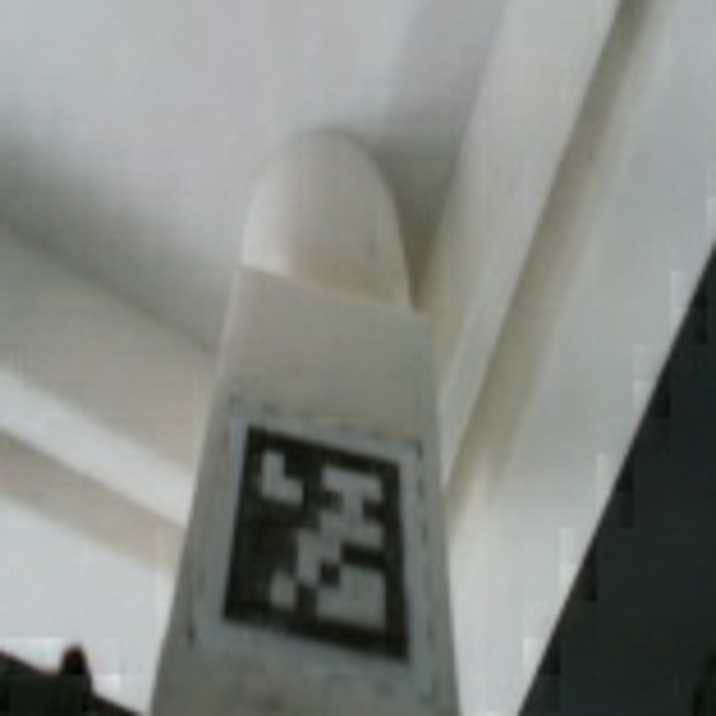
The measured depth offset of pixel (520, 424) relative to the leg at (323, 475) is 4 centimetres.
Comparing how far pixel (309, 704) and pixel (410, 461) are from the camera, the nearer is pixel (309, 704).
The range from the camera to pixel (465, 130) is 15 centimetres.
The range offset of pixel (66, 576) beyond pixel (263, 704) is 6 centimetres.
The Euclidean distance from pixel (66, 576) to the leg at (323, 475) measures 7 centimetres.
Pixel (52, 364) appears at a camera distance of 13 centimetres.
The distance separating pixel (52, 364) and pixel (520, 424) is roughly 8 centimetres.
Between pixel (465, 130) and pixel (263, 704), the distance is 9 centimetres.
